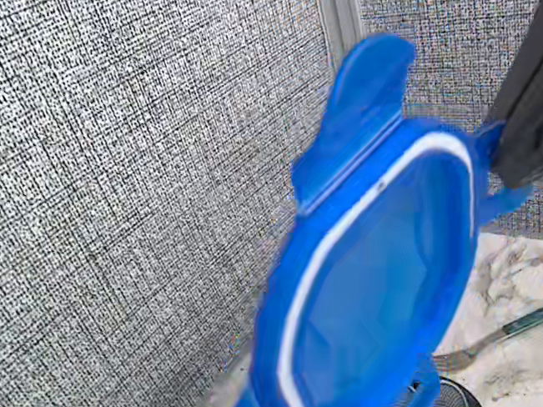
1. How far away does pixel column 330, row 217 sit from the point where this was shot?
0.117 meters from the camera.
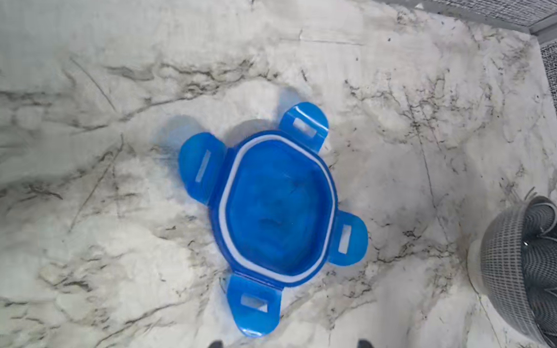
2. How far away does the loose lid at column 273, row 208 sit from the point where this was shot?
0.191 meters from the camera.
